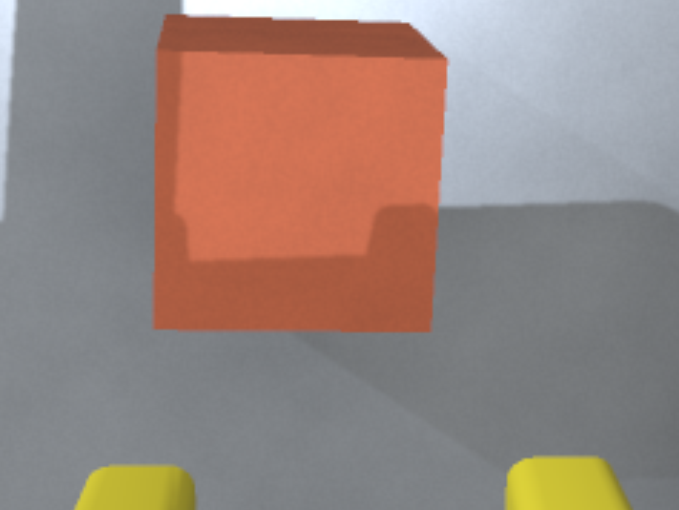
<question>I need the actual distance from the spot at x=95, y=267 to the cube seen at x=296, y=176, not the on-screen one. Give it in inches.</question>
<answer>2.3 in</answer>
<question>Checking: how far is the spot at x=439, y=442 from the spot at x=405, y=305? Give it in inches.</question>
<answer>2.3 in</answer>
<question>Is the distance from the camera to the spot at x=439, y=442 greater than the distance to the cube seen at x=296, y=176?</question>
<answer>yep</answer>
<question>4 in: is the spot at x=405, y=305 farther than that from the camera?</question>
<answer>yep</answer>
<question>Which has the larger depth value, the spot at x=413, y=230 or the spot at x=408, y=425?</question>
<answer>the spot at x=408, y=425</answer>
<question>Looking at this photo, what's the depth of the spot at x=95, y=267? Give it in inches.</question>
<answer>9.6 in</answer>
